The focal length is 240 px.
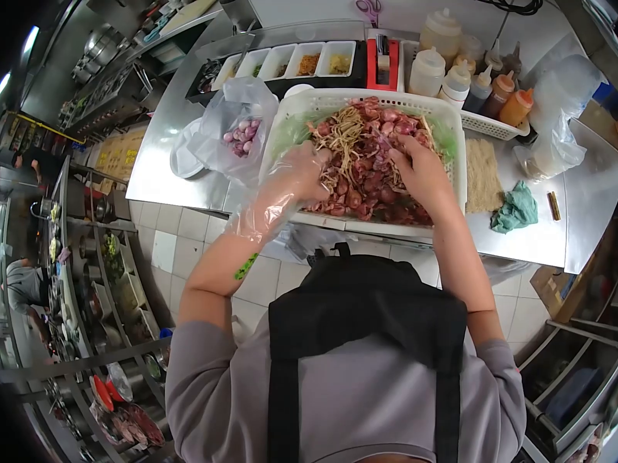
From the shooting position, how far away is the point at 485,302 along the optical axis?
10.84 inches

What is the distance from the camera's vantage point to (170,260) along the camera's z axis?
158.9 cm

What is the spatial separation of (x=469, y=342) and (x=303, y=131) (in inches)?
17.21

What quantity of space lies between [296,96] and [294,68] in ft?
0.46

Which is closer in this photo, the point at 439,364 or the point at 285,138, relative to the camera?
the point at 439,364

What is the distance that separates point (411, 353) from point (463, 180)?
28.4 cm

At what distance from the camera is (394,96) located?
381 mm

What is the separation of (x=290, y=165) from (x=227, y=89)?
0.659 ft

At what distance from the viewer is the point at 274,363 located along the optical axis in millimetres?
207

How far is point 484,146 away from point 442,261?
12.40 inches

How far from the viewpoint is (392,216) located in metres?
0.37

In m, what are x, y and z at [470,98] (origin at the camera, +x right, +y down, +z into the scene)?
(0.322, -0.279, 0.344)

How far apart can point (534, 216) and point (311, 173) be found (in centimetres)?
46.9

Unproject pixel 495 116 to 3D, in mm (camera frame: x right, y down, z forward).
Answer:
(394, -256, 346)

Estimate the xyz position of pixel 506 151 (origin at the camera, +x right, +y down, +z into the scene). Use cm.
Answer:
(46.1, -19.8, 39.1)

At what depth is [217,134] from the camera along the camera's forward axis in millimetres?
503

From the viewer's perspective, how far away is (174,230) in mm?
1613

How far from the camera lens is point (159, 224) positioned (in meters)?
1.66

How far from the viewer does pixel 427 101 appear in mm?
362
